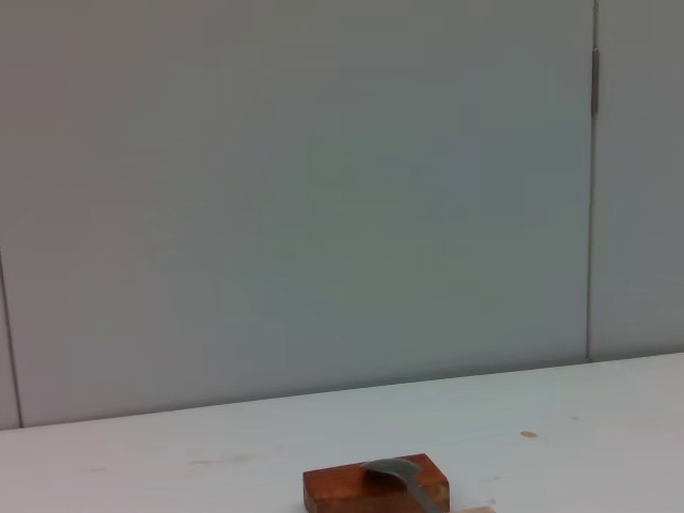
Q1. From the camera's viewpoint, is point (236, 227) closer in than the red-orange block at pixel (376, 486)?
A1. no

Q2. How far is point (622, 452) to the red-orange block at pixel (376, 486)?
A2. 14.8 centimetres

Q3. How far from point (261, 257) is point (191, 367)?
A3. 9.1 centimetres

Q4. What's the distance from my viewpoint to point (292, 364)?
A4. 46.6 centimetres

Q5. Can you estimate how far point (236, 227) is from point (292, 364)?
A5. 10.7 centimetres

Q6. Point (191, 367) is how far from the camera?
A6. 45.4 centimetres

